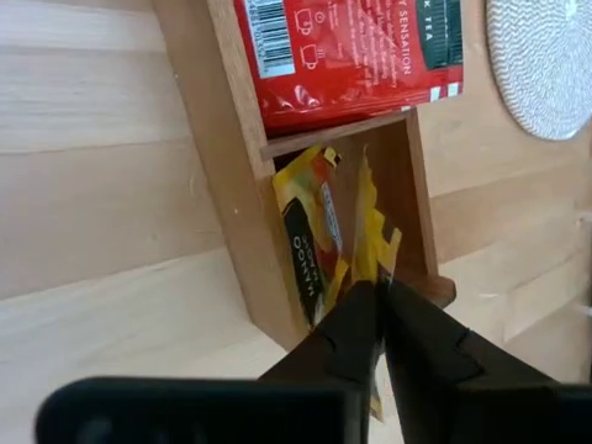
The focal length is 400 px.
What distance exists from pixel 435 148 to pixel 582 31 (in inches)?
7.40

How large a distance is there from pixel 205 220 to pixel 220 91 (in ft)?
0.194

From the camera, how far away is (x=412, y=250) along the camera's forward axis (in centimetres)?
18.4

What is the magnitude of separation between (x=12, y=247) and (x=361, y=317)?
0.406 ft

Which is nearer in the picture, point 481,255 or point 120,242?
point 120,242

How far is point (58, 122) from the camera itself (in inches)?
5.57

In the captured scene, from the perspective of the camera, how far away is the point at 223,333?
0.186 meters

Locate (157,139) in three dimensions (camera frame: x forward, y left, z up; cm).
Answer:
(15.9, 5.3, 3.2)

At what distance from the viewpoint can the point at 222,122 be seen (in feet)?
0.470

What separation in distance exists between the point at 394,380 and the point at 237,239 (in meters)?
0.104

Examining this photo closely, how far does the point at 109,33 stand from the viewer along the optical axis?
14.5cm

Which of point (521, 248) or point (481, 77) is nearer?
point (481, 77)

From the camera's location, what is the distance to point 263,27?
0.131m

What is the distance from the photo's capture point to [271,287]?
0.152 m

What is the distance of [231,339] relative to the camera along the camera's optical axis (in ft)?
0.617

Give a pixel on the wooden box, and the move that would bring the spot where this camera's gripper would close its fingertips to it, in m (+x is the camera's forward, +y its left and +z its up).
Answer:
(227, 162), offset (0.045, 0.044, 0.042)

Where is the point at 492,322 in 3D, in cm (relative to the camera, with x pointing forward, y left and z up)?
(30.9, -15.9, -8.1)
